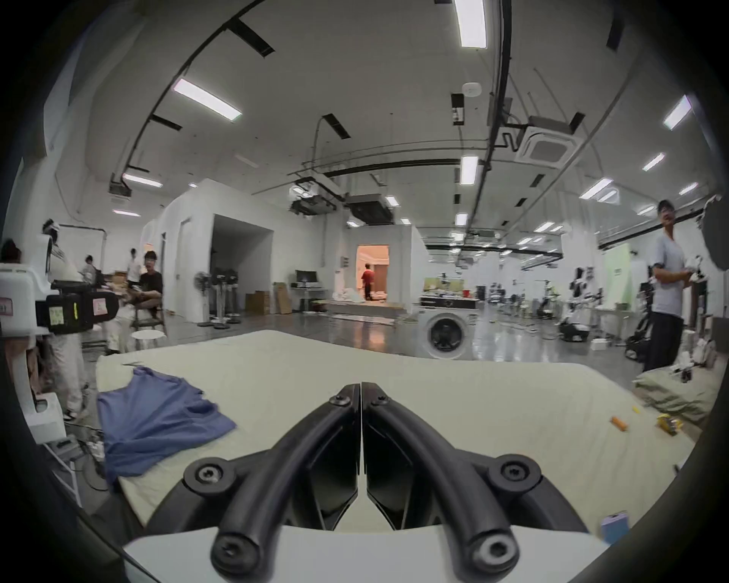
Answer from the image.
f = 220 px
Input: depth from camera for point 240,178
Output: 7.28 metres.
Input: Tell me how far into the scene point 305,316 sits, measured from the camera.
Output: 5.90 metres.
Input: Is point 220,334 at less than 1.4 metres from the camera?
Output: No.
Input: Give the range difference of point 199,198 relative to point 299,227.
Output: -3.05 metres.
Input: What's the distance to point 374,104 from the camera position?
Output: 3.99 metres.
